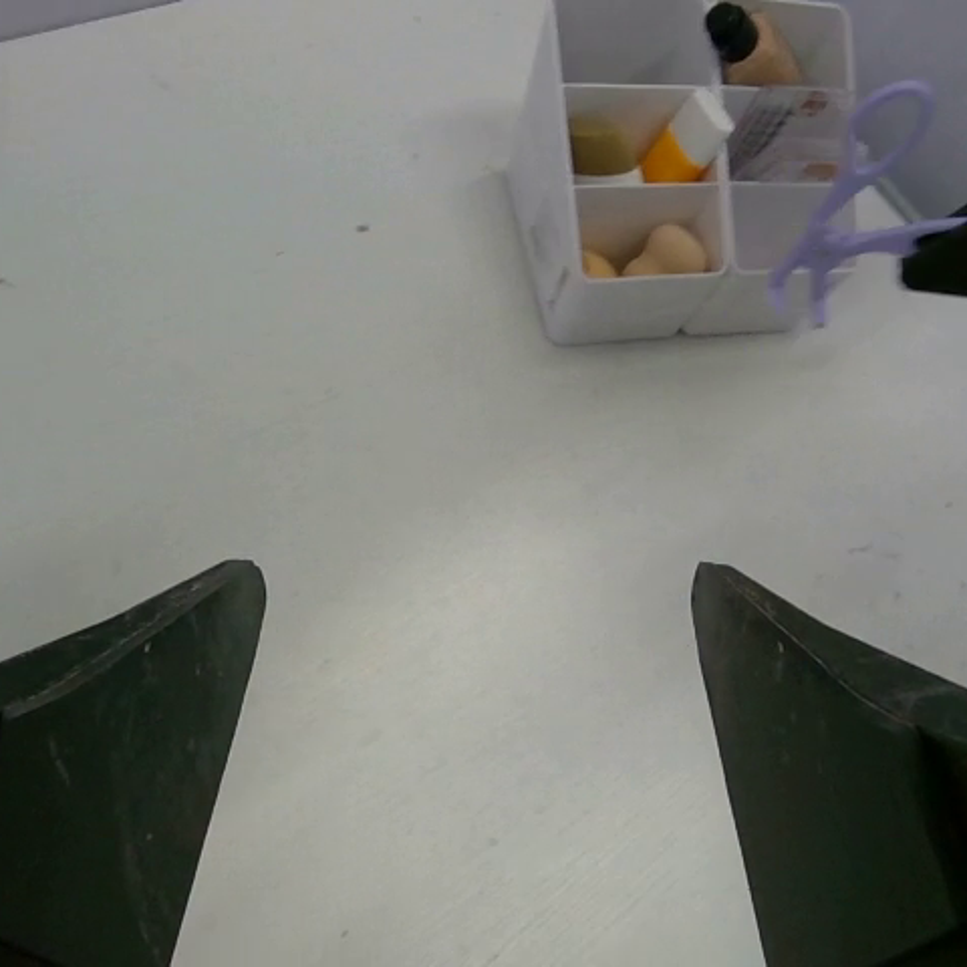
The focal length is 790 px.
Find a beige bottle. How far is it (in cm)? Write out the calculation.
Location: (756, 55)
Opposite edges: (721, 57), (780, 36)
Size in the image = √((780 − 721)² + (57 − 36)²) = 63 px
True size ≈ 3.5 cm
Distance = focal length × true size / size in the image = 790 × 3.5 / 63 = 43.9 cm
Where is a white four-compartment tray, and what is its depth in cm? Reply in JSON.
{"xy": [627, 61], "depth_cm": 48.0}
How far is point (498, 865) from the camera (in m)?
0.38
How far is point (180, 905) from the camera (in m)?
0.12
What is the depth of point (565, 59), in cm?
46.9
